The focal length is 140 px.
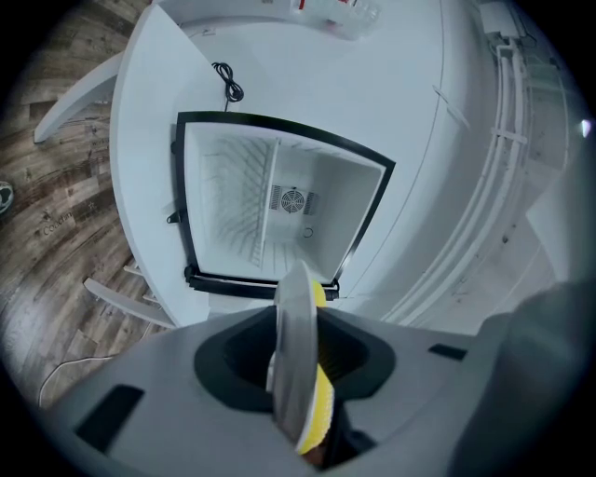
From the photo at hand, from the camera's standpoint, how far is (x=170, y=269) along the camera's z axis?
0.274m

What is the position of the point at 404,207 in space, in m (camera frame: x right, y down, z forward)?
(0.990, -0.292, 1.098)

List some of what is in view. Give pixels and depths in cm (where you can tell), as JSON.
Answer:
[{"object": "corn", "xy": [320, 408]}, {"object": "plate", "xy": [291, 326], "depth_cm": 10.2}, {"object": "black cable", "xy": [227, 78]}]

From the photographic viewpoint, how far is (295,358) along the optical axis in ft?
0.285

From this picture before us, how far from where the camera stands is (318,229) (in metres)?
0.578

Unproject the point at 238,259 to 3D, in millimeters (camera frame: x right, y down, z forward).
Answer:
(-190, 67, 435)

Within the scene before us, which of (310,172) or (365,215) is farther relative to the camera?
(310,172)

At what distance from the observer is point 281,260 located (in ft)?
1.591

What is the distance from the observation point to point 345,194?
1.313 ft

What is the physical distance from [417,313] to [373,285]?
654 mm

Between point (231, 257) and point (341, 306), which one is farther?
point (341, 306)

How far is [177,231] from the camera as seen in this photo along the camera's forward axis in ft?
0.954

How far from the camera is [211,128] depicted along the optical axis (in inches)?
7.65

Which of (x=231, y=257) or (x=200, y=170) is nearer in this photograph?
(x=200, y=170)

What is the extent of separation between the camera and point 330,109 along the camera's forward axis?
2.124ft

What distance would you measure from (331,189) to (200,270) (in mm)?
509

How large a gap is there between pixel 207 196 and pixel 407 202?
4.828ft

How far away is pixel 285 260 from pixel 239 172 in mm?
336
